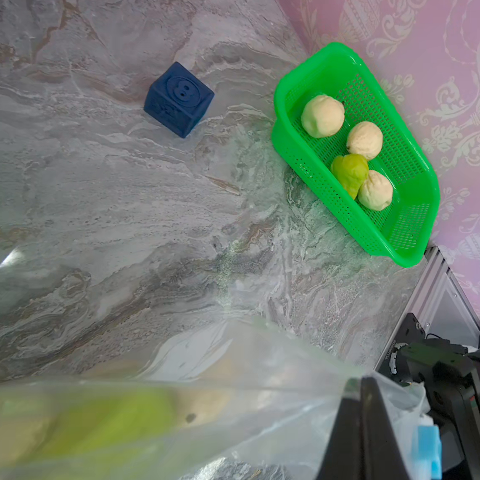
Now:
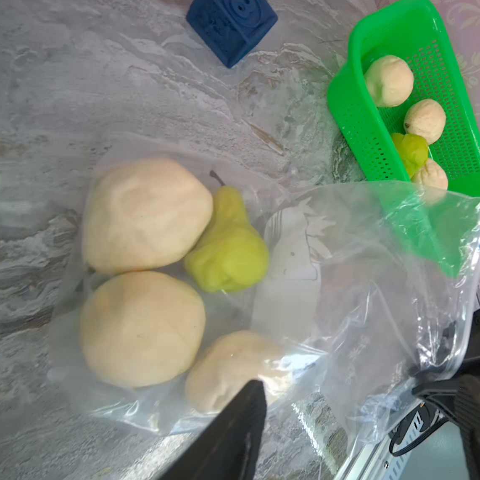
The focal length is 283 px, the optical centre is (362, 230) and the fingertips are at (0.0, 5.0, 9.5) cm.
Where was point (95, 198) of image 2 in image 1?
[92, 257]
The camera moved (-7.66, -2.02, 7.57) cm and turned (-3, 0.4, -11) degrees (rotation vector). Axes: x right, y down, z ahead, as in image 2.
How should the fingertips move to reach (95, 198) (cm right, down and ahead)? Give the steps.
Match in image 1: (92, 257)
Lens distortion: small, but non-square pixels can throw off triangulation
Estimated depth ≈ 18.7 cm
Right of the camera = (x − centre x) × depth ÷ focal length = (95 − 362) × 18.7 ÷ 283 = -17.6 cm
Down from the camera = (y − centre y) × depth ÷ focal length = (198 − 230) × 18.7 ÷ 283 = -2.1 cm
From the fingertips = (right, down, depth) − fingertips = (-17.6, -2.1, 18.7) − (0.0, 5.0, 9.5) = (-17.6, -7.1, 9.2) cm
Between the fingers? no
